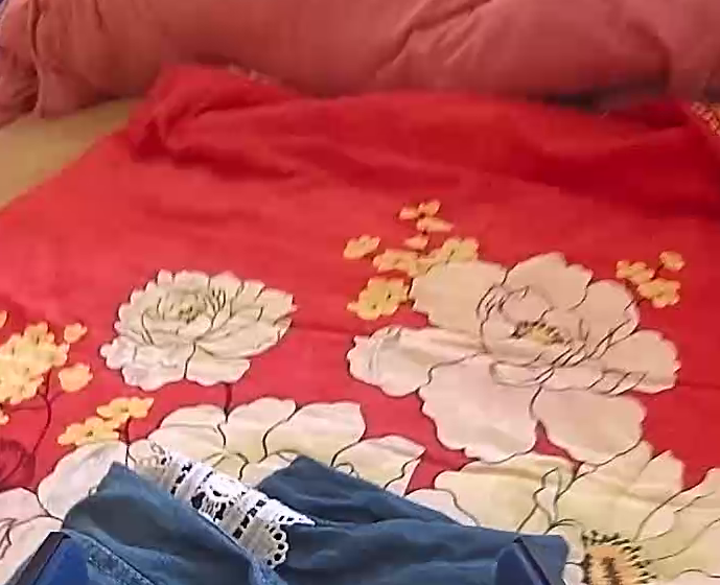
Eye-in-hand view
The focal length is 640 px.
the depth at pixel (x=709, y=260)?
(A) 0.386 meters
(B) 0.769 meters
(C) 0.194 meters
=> A
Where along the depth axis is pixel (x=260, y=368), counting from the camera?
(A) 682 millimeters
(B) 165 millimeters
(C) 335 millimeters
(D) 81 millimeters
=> C
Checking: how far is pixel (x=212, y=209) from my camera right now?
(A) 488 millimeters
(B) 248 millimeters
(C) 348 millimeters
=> A
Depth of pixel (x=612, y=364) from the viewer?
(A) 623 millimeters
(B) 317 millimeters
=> B
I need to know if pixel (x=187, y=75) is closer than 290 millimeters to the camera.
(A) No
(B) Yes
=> A
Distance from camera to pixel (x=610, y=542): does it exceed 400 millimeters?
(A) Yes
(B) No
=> B
